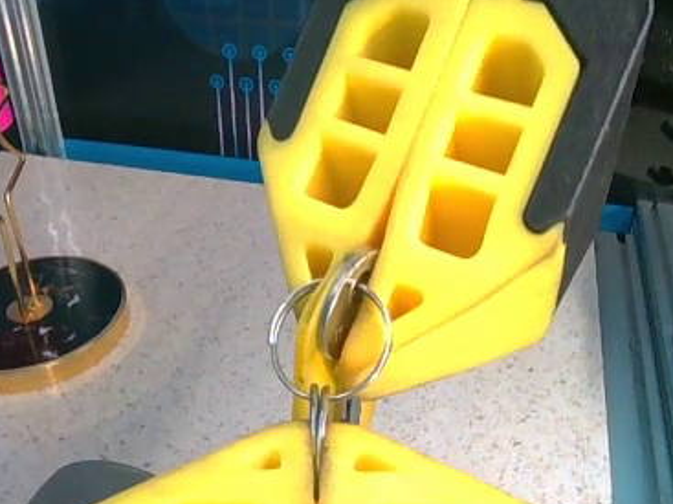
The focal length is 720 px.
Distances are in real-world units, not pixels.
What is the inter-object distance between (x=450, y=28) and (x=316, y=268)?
0.139ft

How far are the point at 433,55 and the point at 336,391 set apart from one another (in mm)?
53

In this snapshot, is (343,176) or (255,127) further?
(255,127)

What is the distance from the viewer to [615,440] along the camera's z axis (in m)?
0.49

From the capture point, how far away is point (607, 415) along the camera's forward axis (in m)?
0.51

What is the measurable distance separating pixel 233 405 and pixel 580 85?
44.9 centimetres

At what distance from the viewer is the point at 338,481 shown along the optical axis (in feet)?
0.25

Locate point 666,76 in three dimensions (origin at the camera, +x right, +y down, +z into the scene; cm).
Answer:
(6.3, -3.4, 13.6)

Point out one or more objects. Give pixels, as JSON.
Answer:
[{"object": "keyring", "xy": [336, 316]}]

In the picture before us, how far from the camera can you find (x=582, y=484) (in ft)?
1.51

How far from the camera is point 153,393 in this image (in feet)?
1.73

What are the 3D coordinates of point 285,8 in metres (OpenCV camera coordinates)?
(-0.056, -0.264, 0.756)

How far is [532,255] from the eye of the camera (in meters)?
0.10

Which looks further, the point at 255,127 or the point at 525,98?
the point at 255,127

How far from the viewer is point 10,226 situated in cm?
55.3

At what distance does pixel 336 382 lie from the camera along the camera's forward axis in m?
0.11

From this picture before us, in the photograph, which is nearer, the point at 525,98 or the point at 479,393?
the point at 525,98

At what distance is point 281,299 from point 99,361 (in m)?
0.16
